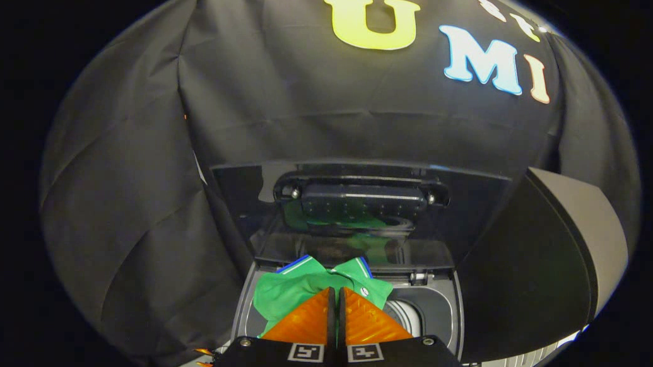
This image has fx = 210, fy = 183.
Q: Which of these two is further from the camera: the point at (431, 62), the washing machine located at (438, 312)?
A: The point at (431, 62).
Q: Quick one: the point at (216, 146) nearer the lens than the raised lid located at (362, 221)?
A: Nope.
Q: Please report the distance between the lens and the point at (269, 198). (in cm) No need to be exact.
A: ~24 cm.
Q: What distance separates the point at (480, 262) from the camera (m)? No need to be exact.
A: ~0.30 m.
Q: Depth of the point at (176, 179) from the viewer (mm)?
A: ~489 mm.
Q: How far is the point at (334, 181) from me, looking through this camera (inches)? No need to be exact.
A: ~9 in.
